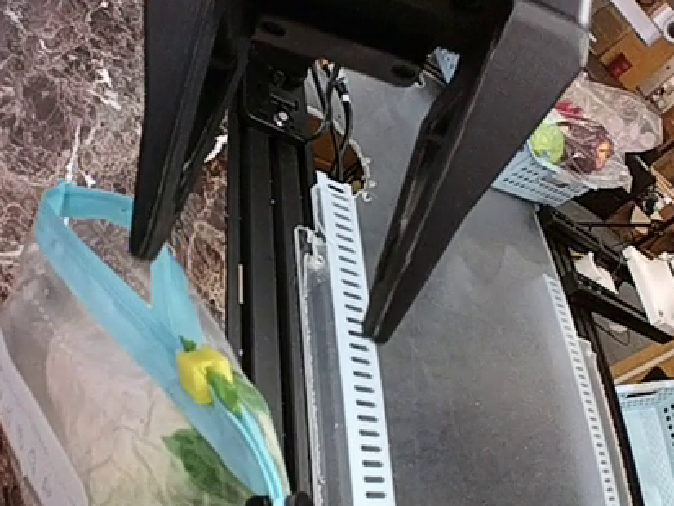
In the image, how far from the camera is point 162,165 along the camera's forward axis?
0.364ft

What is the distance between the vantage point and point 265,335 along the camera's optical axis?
35.9 cm

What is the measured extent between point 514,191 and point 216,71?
0.663m

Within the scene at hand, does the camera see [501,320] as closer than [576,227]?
Yes

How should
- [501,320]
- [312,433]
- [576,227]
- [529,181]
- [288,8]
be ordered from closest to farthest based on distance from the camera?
1. [288,8]
2. [312,433]
3. [501,320]
4. [529,181]
5. [576,227]

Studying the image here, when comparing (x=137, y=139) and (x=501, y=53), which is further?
(x=137, y=139)

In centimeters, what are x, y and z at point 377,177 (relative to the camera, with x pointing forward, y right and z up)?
(54.7, 4.0, 7.4)

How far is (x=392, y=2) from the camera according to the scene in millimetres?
114

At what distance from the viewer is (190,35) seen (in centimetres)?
10.3

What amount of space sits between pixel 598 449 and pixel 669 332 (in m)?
0.431

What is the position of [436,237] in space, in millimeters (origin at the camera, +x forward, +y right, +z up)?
(115, 21, 3)

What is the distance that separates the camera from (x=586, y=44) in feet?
0.339

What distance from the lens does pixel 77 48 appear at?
1.238 feet

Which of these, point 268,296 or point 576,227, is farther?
point 576,227

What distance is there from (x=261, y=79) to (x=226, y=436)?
0.431 metres

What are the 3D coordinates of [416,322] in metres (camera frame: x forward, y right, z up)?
(0.469, 0.068, -0.058)

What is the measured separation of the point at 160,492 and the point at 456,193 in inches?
3.42

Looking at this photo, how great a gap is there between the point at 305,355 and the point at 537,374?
306 millimetres

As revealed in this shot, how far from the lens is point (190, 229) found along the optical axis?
1.189ft

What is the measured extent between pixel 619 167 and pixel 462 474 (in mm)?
504

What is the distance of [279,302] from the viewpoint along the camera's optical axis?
389mm

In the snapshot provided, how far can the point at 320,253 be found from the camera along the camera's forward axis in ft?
1.416

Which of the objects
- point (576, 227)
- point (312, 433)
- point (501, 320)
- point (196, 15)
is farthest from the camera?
point (576, 227)
